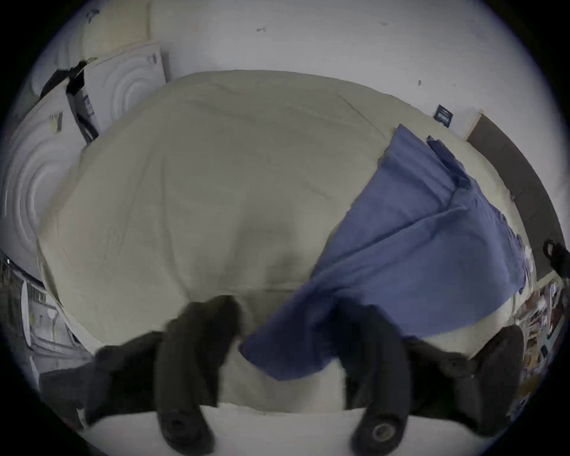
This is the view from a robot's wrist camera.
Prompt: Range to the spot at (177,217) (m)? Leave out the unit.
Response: 0.142

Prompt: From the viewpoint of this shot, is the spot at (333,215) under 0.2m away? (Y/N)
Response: Y

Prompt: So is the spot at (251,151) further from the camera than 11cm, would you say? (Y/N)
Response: Y

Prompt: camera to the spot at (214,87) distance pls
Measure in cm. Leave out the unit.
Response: 36.4

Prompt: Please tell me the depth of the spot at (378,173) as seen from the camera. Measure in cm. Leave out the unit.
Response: 19.1

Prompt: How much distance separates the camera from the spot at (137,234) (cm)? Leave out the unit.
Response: 13.0

